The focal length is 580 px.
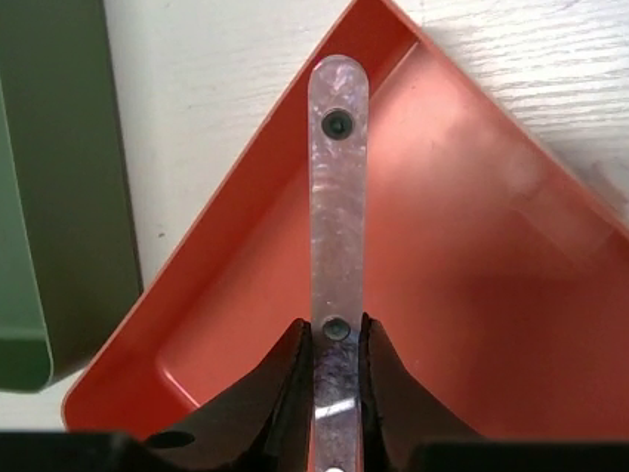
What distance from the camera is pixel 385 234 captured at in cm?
22.6

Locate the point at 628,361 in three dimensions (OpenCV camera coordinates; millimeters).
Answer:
(115, 46, 200)

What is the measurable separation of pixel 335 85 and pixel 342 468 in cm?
8.4

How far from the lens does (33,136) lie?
223mm

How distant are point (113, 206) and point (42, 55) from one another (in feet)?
0.21

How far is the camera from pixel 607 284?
19.9 cm

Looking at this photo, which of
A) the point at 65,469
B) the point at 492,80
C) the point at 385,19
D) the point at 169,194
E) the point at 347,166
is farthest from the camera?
the point at 169,194

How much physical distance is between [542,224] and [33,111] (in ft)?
0.63

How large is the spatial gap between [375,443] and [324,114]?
6.4 centimetres

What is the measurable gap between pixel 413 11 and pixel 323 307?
0.14m

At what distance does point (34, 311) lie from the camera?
303mm

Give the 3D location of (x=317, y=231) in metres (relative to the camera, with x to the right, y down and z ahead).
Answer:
(0.001, -0.001, 0.119)

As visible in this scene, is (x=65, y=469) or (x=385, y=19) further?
(x=385, y=19)

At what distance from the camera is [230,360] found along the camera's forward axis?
0.867 feet

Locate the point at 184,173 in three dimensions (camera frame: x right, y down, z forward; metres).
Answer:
(-0.056, -0.027, 0.258)

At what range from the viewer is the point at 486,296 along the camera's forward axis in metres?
0.22

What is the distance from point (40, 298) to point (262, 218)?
0.09m

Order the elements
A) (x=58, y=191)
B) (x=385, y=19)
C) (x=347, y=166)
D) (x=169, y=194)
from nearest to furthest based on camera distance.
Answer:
(x=347, y=166)
(x=385, y=19)
(x=58, y=191)
(x=169, y=194)

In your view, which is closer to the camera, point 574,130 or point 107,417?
point 574,130

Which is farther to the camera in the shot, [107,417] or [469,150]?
[107,417]

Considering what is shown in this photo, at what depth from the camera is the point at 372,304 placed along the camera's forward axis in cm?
23.2

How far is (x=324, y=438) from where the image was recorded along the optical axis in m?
0.13

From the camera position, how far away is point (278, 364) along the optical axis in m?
0.11
